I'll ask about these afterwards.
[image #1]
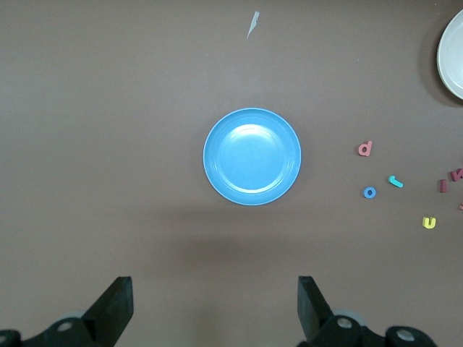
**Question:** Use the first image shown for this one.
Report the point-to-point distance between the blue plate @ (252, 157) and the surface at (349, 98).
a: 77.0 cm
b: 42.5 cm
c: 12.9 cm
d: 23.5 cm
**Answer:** d

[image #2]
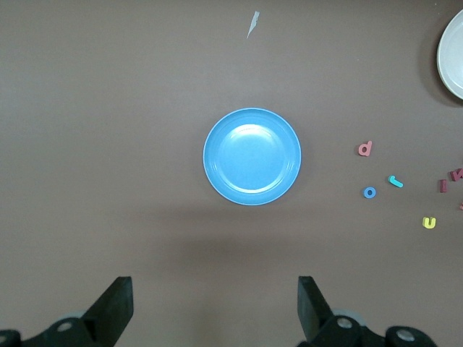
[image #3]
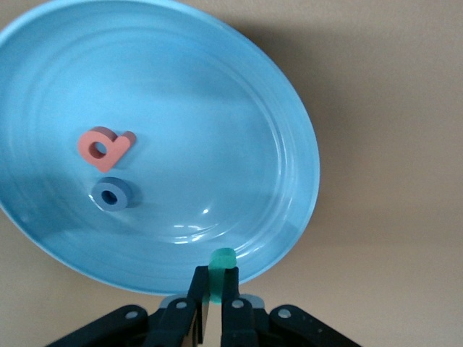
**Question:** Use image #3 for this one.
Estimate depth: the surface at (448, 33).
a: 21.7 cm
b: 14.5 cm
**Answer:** b

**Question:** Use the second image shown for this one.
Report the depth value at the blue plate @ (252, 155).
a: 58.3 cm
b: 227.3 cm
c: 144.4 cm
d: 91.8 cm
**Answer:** a

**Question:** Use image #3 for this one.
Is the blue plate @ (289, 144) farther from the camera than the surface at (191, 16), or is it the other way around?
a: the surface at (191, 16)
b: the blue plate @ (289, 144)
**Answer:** b

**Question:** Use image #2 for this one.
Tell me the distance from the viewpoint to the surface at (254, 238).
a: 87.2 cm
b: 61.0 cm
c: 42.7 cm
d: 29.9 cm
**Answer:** b

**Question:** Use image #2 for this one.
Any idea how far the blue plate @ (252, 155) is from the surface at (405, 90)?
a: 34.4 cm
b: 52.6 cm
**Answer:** a

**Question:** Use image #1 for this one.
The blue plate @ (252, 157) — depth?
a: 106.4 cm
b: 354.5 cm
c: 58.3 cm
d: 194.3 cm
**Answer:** c

